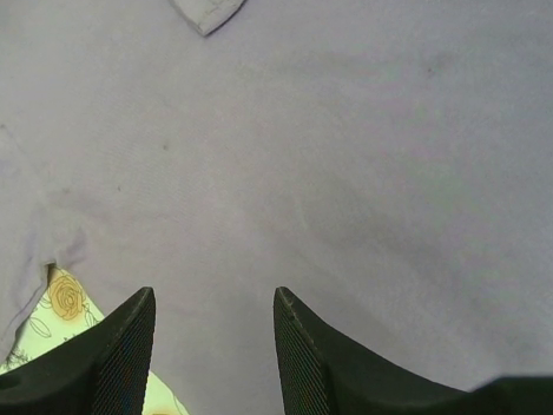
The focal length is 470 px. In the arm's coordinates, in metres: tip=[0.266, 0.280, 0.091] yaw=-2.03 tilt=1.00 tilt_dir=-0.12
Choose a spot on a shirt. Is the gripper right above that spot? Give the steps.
Shirt: pixel (311, 127)
Where the gripper would land: (288, 285)
Offset right in the picture ≈ 0.012 m
Offset up in the picture ≈ 0.072 m
Picture right, in the arm's axes = (cos(yaw), sin(yaw)) = (cos(-2.03), sin(-2.03)) = (-0.443, -0.896)
Picture up, in the arm's axes = (-sin(yaw), cos(yaw)) = (0.896, -0.443)
Move = offset right * picture right + offset up * picture up = 0.012 * (-0.443, -0.896) + 0.072 * (0.896, -0.443) = (0.059, -0.043) m
Target = tip + move = (0.266, 0.280) + (0.059, -0.043) = (0.325, 0.237) m
Distance to move = sqrt(0.059^2 + (-0.043)^2) = 0.073 m
Lined up (within 0.02 m)? 0.073 >= 0.02, so no
